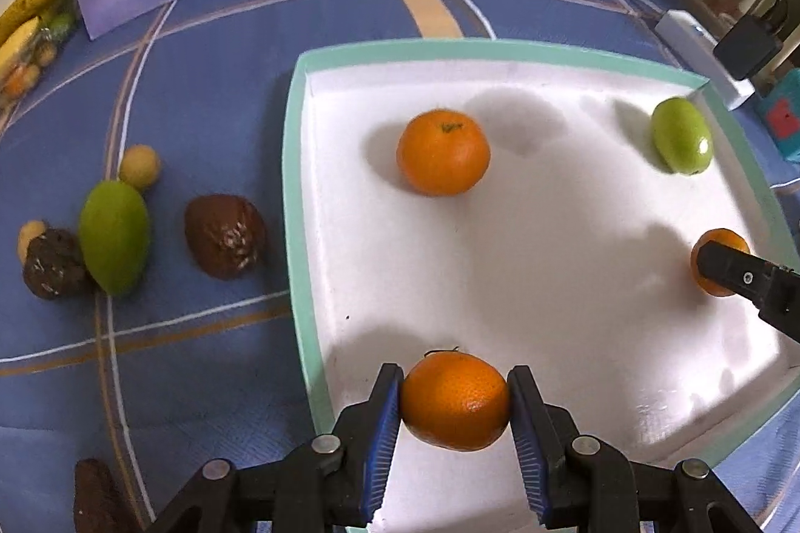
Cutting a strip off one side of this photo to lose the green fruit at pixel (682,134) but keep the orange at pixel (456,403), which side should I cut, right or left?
right
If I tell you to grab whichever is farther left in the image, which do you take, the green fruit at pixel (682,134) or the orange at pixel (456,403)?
the orange
